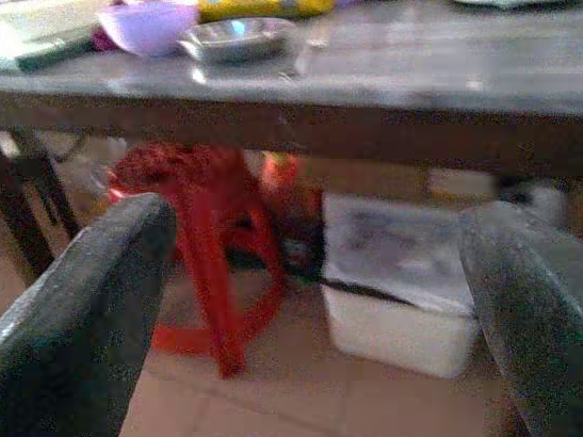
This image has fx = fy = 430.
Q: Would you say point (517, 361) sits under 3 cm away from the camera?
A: No.
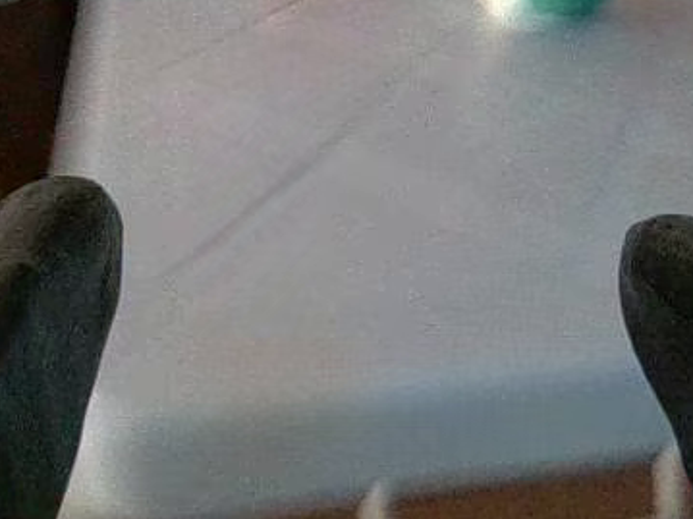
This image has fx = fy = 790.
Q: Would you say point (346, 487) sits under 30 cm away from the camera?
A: Yes.
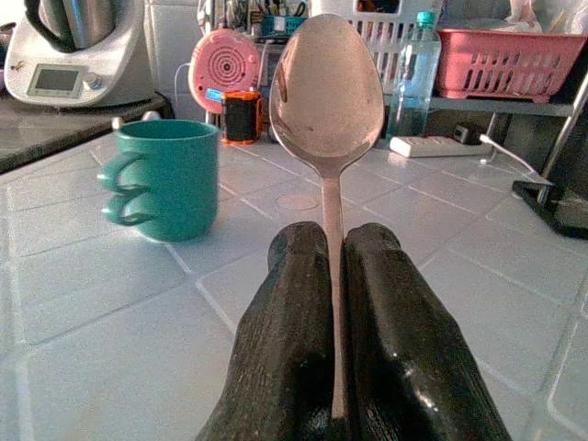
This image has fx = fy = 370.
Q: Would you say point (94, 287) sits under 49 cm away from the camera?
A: Yes.
